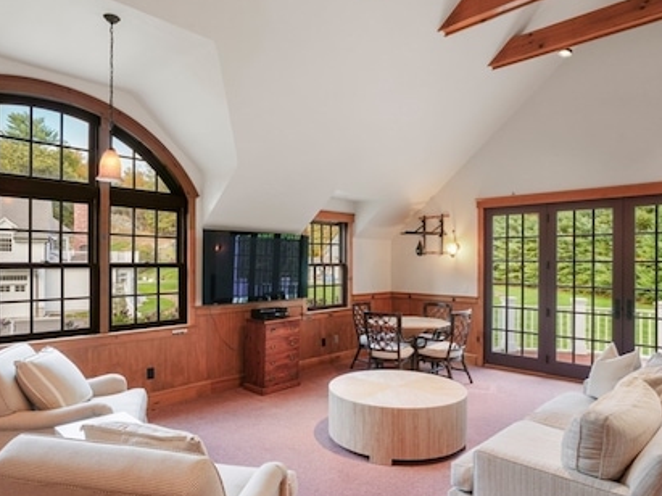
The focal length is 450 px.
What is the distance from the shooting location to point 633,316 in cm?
529

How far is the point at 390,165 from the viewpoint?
583 cm

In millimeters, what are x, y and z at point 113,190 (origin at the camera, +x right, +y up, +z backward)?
(-2143, 555, -4452)

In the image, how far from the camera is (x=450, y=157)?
20.9 ft

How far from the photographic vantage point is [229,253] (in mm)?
5226

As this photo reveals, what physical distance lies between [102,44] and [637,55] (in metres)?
5.57

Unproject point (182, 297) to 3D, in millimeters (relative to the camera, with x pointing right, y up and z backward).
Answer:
(-1652, -554, -4988)

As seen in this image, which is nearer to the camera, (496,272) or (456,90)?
(456,90)

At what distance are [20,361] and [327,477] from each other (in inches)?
84.5

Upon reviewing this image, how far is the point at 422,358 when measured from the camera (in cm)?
551

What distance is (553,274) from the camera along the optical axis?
588 cm

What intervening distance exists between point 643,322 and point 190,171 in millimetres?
5441

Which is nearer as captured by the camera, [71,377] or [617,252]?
[71,377]

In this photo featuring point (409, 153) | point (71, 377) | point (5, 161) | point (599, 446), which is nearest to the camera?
point (599, 446)

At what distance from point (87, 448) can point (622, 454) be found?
7.11ft

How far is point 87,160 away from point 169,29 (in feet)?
5.87

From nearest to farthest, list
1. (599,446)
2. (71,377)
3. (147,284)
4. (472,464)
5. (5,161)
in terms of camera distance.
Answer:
(599,446), (472,464), (71,377), (5,161), (147,284)

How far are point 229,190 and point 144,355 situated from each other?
6.21 ft

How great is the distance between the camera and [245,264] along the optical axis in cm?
538

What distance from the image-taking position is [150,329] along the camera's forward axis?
15.2 feet

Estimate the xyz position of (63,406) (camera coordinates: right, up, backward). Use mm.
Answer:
(-1713, -1019, -2829)

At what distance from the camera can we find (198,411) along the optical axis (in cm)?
443
